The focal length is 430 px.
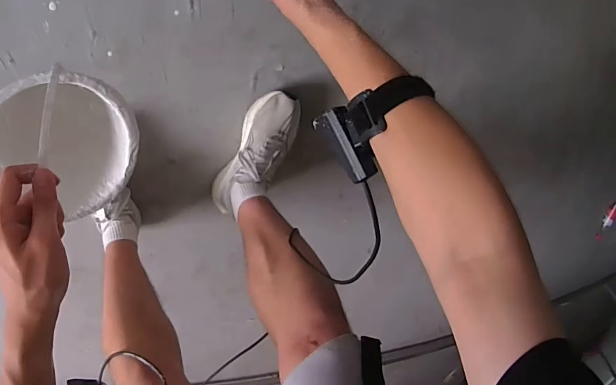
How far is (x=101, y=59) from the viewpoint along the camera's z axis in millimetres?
694

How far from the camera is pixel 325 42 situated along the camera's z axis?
357 mm

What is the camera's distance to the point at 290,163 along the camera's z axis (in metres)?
1.038

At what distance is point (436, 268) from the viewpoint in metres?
0.305

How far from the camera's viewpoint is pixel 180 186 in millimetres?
930

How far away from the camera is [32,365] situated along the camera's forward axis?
27.1 centimetres

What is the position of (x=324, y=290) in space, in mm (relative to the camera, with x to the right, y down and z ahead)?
(27, 138, 611)

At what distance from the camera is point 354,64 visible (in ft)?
1.130

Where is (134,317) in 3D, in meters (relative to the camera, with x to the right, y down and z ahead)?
(-0.259, 0.195, 0.608)

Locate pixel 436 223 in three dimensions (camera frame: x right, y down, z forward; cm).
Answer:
(9.4, 2.1, 30.2)

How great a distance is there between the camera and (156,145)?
845 mm

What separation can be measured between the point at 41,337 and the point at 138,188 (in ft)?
2.226

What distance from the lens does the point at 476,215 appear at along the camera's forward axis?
283mm

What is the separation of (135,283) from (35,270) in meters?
0.432
